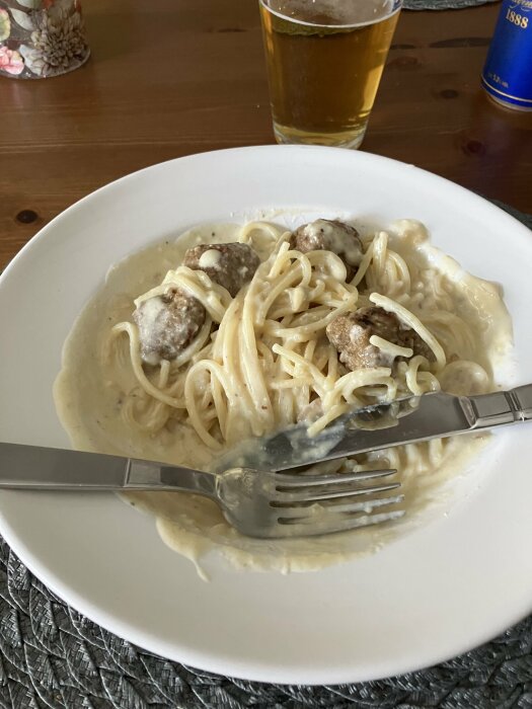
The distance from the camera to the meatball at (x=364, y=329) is 45 cm.
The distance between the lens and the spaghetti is 48 cm.
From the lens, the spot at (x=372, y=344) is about 45 cm away.
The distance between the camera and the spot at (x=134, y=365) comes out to 46 cm.
